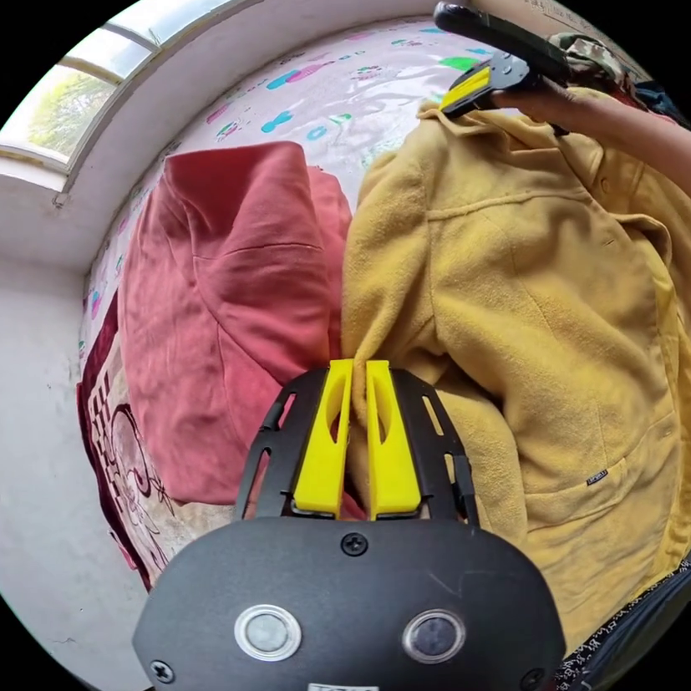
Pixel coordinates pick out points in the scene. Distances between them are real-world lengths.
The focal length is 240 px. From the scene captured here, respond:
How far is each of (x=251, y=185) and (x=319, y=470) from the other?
7.43 inches

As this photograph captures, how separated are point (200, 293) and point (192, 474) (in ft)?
0.55

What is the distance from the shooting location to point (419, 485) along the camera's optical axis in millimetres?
63

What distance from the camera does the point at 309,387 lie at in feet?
0.33

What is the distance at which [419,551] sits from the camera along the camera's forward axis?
1.58 inches

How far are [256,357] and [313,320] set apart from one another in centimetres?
4.5

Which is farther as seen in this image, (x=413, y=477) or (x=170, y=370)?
(x=170, y=370)

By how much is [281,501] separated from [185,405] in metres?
0.16

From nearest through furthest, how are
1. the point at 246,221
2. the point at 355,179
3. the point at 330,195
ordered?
the point at 246,221 → the point at 330,195 → the point at 355,179

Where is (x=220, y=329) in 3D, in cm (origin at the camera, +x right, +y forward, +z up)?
(-9.0, 15.6, 1.3)

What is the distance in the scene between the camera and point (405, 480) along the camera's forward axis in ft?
0.21

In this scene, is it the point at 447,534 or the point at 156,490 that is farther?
the point at 156,490

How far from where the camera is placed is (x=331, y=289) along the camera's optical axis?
16.9 cm

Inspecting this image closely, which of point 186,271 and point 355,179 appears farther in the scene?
point 355,179

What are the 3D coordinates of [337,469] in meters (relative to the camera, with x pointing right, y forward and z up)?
(-0.003, 0.068, -0.039)

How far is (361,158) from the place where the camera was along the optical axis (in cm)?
30.1

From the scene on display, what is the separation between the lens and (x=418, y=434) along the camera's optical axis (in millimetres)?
79

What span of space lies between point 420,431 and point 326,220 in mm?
183

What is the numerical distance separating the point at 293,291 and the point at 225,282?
4.9 centimetres

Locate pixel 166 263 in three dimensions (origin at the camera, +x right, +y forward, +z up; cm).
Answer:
(-15.7, 16.7, 7.5)

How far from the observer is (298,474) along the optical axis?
0.217 feet

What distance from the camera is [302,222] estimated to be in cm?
15.5

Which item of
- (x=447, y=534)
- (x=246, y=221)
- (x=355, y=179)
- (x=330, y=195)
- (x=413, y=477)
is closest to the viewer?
(x=447, y=534)
